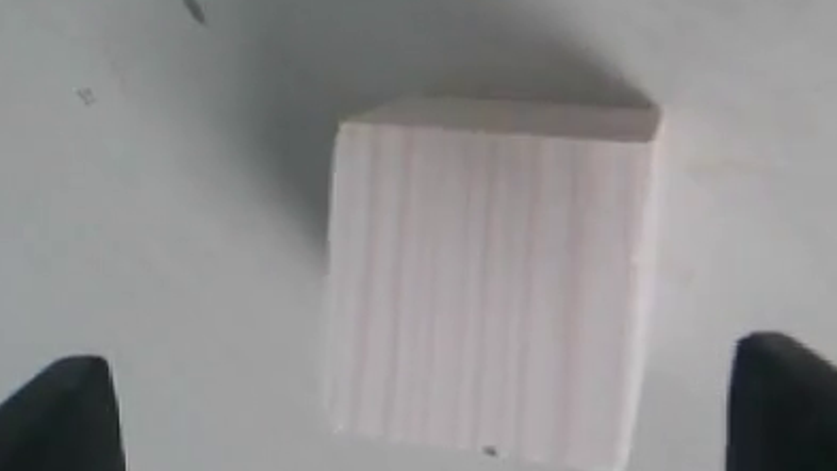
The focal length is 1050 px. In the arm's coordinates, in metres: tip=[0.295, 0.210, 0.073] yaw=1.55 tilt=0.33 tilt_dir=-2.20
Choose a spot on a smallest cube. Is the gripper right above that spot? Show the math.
Smallest cube: at (486, 220)
Where the gripper would land: (484, 312)
Error right in the image ≈ 0.000 m
Error up in the image ≈ 0.014 m
Image right, in the arm's axes = (cos(yaw), sin(yaw)) = (cos(1.55), sin(1.55)) = (0.021, 1.000)
Image up, in the arm's axes = (-sin(yaw), cos(yaw)) = (-1.000, 0.021)
Move = error right × image right + error up × image up = 0.000 × (0.021, 1.000) + 0.014 × (-1.000, 0.021) = (-0.014, 0.000) m
Target = tip + move = (0.295, 0.210) + (-0.014, 0.000) = (0.281, 0.210) m
Length of the move = √((-0.014)² + 0.000²) = 0.014 m
Lined up (within 0.02 m)? 0.014 < 0.02, so yes
